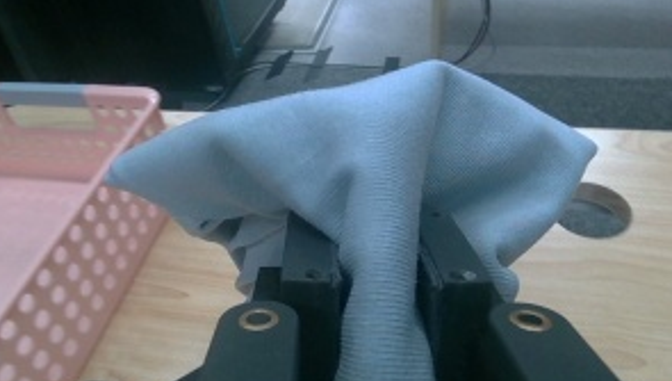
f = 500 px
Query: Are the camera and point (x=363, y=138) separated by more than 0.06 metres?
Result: Yes
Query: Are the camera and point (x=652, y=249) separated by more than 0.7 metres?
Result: No
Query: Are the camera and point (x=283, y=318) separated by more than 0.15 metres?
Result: No
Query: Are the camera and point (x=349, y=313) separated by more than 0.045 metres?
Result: Yes
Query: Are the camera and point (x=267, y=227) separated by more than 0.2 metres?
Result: No
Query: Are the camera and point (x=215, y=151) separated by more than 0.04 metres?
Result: Yes
